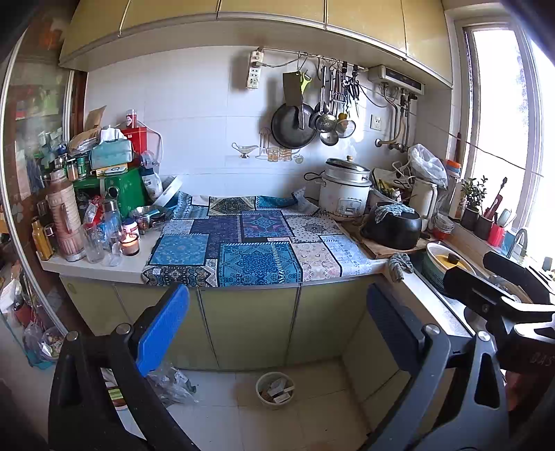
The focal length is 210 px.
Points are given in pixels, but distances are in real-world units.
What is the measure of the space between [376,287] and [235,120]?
992 millimetres

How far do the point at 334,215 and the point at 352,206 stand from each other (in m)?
0.093

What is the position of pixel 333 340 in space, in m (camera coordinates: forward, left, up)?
(0.896, -0.266, -0.565)

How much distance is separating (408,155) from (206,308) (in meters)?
1.110

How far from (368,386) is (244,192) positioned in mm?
1143

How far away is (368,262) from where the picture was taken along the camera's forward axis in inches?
26.96

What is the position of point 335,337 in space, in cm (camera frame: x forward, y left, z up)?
(88.1, -27.2, -53.4)

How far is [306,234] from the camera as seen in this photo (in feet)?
2.782

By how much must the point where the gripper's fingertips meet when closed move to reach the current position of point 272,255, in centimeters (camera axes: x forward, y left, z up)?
(56.6, 1.9, -6.8)

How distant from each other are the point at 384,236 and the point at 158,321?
81.6 centimetres

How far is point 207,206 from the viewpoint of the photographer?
1.021 metres

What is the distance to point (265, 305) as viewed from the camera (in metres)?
0.692

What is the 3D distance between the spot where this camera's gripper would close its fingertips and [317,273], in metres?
0.536

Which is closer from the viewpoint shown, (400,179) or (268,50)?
(268,50)

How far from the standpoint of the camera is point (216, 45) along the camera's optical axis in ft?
2.335

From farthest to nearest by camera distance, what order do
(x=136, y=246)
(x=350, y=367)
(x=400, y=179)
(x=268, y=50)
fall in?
(x=400, y=179) → (x=350, y=367) → (x=268, y=50) → (x=136, y=246)

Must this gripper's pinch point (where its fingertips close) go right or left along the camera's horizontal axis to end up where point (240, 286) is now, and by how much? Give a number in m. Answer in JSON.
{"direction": "left", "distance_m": 0.113}

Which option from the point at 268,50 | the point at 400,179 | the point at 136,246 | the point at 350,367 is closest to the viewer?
the point at 136,246

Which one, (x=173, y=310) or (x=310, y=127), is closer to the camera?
(x=173, y=310)

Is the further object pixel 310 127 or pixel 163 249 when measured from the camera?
pixel 310 127

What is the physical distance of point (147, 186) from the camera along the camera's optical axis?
2.604 feet

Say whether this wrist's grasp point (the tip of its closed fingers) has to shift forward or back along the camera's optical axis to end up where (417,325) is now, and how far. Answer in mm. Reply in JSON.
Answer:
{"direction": "back", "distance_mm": 62}

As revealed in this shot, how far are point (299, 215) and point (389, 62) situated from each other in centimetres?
90.1

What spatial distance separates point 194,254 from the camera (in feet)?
2.156

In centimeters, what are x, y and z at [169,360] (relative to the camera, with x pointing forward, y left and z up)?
(79.0, 53.3, -67.1)

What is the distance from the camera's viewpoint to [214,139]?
36.47 inches

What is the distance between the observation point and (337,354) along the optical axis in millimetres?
987
